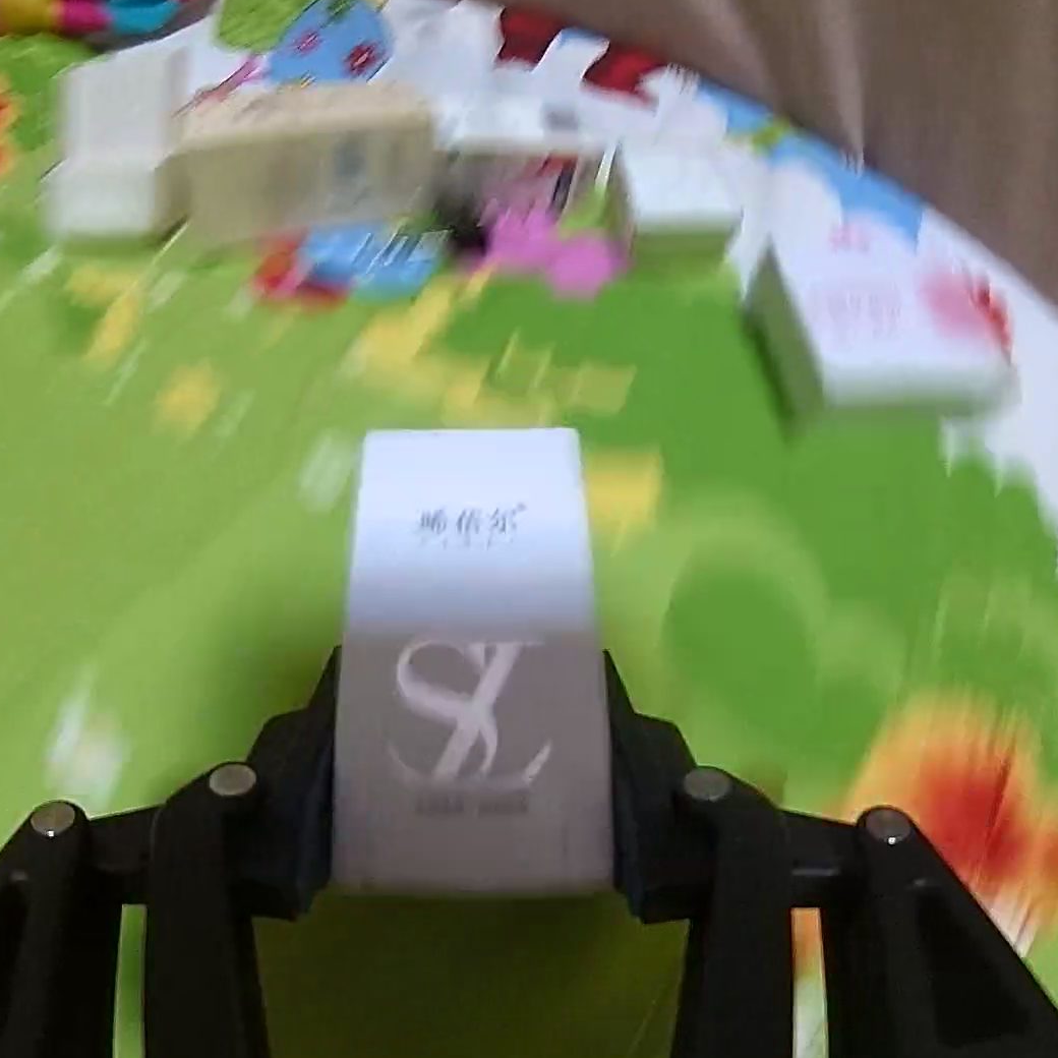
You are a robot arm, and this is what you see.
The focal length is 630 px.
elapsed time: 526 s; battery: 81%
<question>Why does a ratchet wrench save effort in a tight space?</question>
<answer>It turns the fastener in one direction and swings back freely, so you don't have to lift it off and reset it.</answer>
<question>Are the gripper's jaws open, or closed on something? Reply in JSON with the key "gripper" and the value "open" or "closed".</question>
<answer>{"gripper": "closed"}</answer>
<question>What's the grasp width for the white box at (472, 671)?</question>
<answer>About 4.2 cm.</answer>
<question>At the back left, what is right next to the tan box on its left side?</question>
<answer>A white box is next to it on the left.</answer>
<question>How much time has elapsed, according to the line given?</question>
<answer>526 s</answer>
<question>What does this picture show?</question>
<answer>A black gripper holds a small pale box above a colourful, mostly green patterned surface, with several other boxes blurred in the background.</answer>
